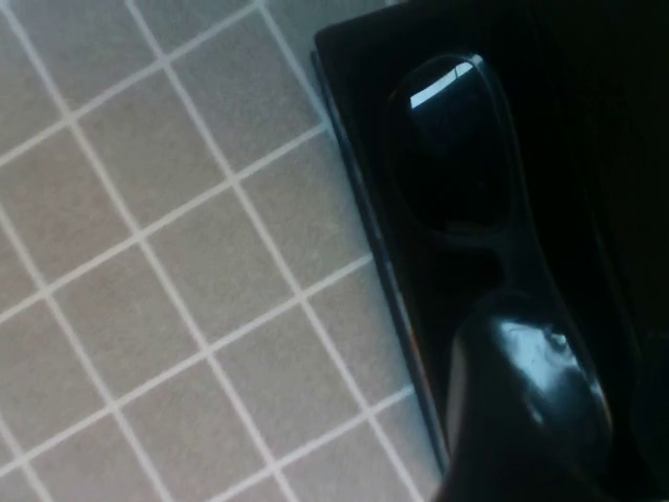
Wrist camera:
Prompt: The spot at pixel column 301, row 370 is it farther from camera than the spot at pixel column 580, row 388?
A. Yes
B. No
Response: A.

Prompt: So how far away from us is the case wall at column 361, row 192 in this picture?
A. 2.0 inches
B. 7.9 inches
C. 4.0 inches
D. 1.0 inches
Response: B.

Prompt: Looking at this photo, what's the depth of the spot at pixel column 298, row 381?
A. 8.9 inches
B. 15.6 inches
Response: A.

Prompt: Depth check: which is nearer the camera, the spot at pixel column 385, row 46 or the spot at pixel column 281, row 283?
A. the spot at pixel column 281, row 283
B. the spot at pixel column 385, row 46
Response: B.

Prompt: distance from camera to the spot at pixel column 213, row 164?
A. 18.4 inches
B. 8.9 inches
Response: B.

